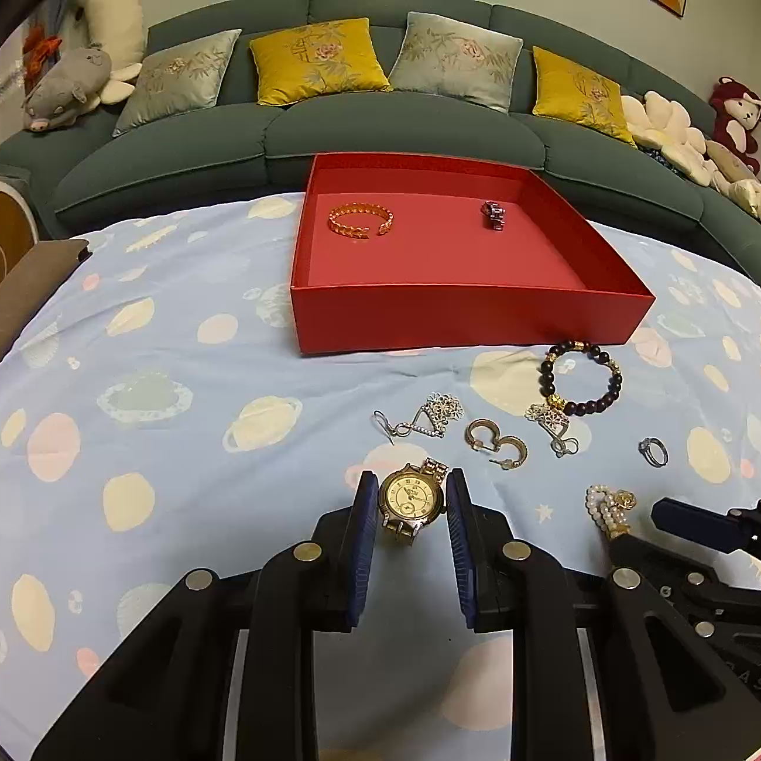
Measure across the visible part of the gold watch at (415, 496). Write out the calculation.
Actual size ≈ 2.1 cm
Opposite edges: (392, 473), (436, 517)
Size in pixels = √((436 − 392)² + (517 − 473)²) = 62 px
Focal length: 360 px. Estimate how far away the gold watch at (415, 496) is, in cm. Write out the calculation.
Depth = focal length × actual size / size in pixels = 360 × 2.1 / 62 = 12.2 cm
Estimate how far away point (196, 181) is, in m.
0.66
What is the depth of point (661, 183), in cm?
82.4
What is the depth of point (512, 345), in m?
0.23
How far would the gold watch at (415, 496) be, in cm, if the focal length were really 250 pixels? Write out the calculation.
Depth = focal length × actual size / size in pixels = 250 × 2.1 / 62 = 8.5 cm
